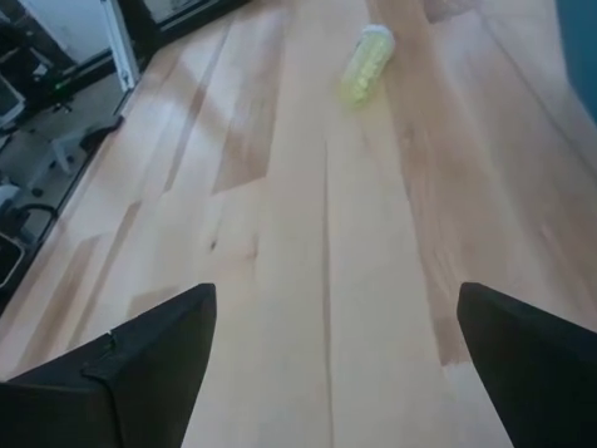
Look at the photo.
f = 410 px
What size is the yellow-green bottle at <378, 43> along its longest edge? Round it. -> 0.06 meters
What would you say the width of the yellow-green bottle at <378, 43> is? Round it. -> 0.02 meters
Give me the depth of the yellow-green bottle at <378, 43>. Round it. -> 0.29 meters
